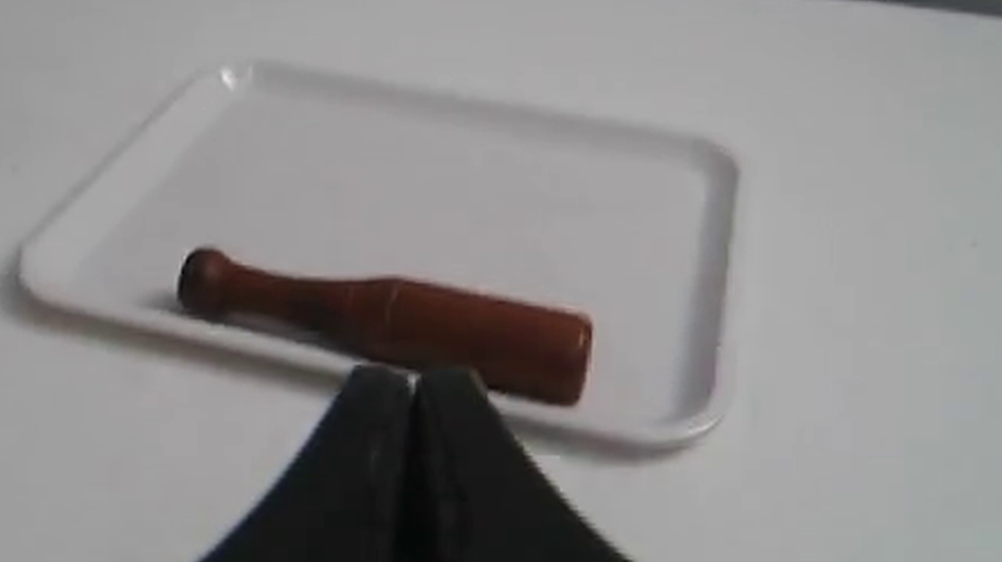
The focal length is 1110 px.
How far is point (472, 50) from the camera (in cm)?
59.7
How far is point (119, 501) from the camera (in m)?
0.34
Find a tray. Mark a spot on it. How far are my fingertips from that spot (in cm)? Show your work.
Where the fingertips would meet: pixel (408, 508), depth ≈ 12.0 cm
Tray: pixel (302, 171), depth ≈ 49.4 cm
Forward = object depth - fingertip depth = 49.4 - 12.0 = 37.4 cm
Right of the fingertips ≈ -4.2 cm
Down from the fingertips ≈ -4.4 cm
Straight-line distance = √(forward² + right² + down²) = √(37.4² + (-4.2)² + (-4.4)²) = 37.9 cm
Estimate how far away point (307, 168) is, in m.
0.50
